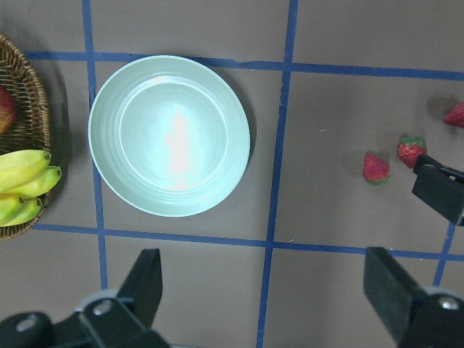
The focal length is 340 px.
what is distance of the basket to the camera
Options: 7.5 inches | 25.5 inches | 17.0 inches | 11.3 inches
17.0 inches
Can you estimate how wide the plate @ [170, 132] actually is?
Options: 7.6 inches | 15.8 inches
7.6 inches
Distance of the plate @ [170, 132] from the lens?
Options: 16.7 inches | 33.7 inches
16.7 inches
